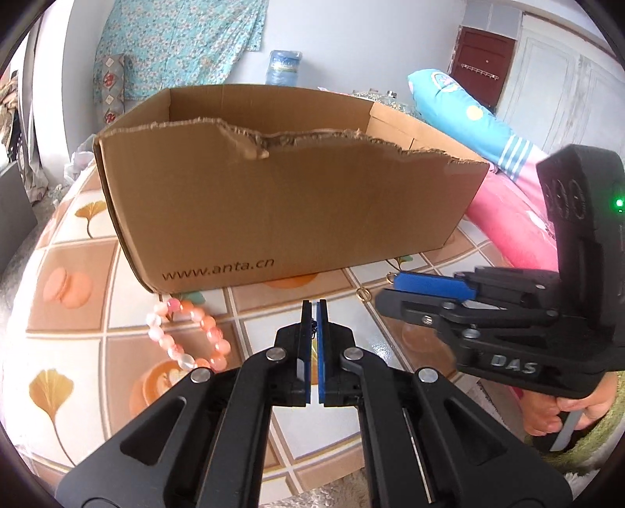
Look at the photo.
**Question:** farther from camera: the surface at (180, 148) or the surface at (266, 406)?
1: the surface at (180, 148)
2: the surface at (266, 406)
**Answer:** 1

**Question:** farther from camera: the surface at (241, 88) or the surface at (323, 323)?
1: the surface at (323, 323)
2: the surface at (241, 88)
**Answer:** 2

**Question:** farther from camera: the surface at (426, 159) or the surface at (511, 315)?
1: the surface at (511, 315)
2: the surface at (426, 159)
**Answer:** 2

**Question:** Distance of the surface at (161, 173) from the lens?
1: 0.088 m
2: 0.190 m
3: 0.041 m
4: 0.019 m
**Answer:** 1

